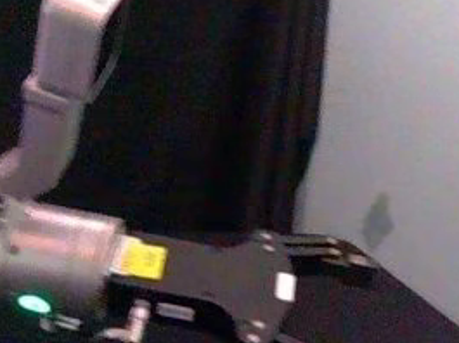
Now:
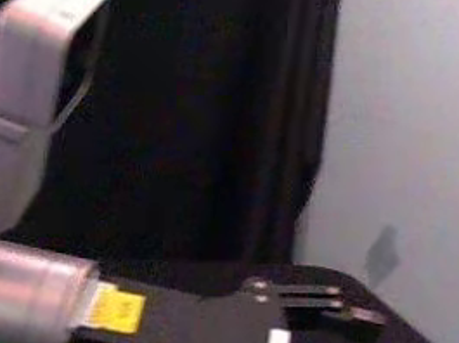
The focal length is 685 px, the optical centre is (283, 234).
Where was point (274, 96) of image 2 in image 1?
[271, 73]
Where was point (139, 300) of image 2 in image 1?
[162, 251]
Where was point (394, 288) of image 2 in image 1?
[388, 251]
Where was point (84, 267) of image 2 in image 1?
[112, 224]
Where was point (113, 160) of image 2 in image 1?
[118, 140]
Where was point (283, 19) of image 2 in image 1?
[277, 0]
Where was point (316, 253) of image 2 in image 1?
[315, 224]
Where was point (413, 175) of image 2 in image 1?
[404, 144]
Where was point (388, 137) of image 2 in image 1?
[381, 109]
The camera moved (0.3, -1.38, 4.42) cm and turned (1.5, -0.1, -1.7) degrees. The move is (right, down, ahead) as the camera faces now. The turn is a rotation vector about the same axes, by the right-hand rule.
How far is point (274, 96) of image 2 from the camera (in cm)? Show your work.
Same point in image 1: (271, 73)
Lens distortion: small
Without the rotation = (271, 73) rotated by (-1.5, 0.1, 1.7) degrees = (277, 92)
Disparity in y = 92 - 96 = -4 px, too small to triangulate
Depth by eye: about 91.0 cm
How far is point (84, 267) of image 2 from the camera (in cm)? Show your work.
Same point in image 1: (112, 224)
Lens distortion: small
Without the rotation = (112, 224) rotated by (-1.5, 0.1, 1.7) degrees = (113, 237)
Disparity in y = 237 - 267 = -30 px
Pixels from centre = 237 - 234 = 3 px
Depth = (focal length * move down - pixels from centre * move ahead) / disparity = (685 * (-1.38) - 3 * 4.42) / (-30) = (-945.3 - 13.26) / (-30) = -958.56 / (-30) = 32.0 cm
